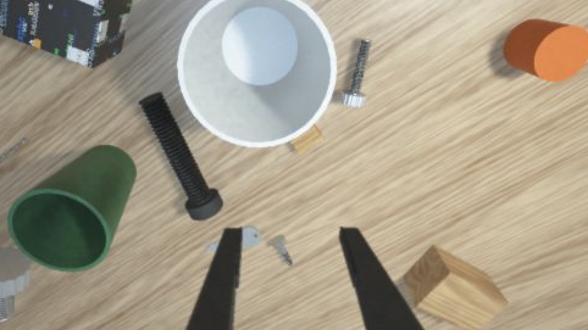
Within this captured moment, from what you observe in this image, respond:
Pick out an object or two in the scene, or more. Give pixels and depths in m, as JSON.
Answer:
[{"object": "block", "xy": [306, 139], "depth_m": 0.328}, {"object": "box", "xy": [62, 6], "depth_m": 0.235}, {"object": "cup", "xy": [256, 66], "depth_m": 0.309}, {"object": "bolt", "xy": [181, 158], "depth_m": 0.316}, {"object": "key", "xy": [248, 238], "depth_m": 0.376}]

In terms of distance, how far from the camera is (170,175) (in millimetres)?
348

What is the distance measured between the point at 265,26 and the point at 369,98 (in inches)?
3.86

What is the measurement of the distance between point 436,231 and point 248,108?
0.727 feet

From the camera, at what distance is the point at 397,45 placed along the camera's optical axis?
31.3 centimetres

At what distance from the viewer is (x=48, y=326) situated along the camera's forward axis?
16.43 inches

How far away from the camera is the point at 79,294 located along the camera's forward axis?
400 mm

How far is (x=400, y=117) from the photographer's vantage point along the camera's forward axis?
0.337m

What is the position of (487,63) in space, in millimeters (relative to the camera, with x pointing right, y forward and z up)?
(146, 323, 76)

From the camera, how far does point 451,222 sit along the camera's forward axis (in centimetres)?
38.5

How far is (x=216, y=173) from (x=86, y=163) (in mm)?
105

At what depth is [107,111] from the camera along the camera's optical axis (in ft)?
1.051

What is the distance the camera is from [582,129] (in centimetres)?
35.1

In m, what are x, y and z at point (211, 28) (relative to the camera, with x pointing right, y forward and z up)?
(-0.051, 0.254, 0.085)
